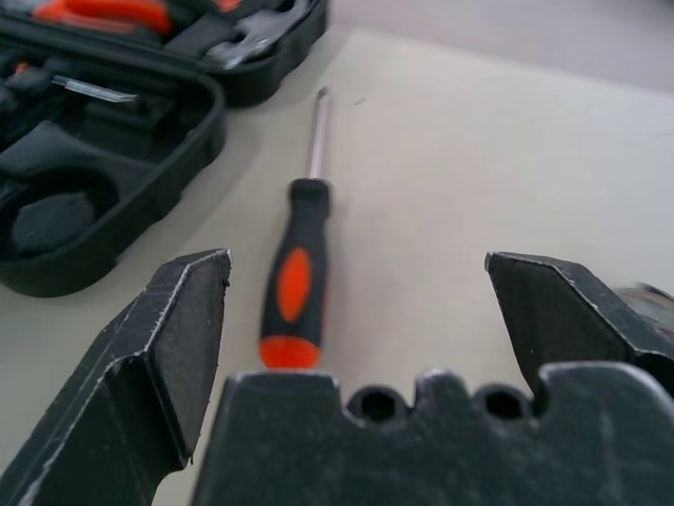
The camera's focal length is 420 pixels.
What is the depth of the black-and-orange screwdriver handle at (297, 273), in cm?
16.5
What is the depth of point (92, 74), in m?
0.240
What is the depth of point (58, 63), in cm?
24.3
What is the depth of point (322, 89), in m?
0.266
